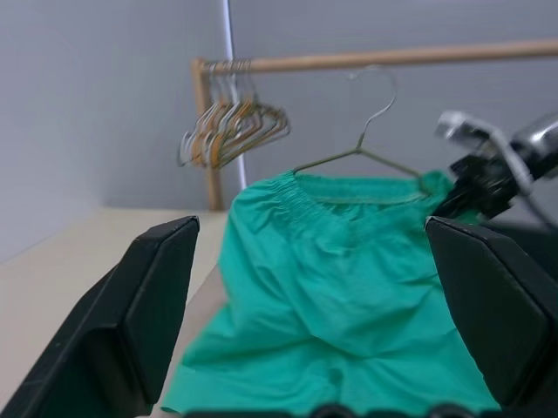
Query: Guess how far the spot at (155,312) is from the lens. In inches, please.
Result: Roughly 2.8 in.
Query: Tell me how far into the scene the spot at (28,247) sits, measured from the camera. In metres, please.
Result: Looks like 0.633 m.
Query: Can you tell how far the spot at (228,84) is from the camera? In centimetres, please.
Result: Around 70.5 cm.
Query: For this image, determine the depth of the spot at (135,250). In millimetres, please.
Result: Its depth is about 75 mm.
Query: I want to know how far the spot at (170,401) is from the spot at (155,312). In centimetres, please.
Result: Approximately 23.8 cm.
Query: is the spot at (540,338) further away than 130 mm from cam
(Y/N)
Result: N
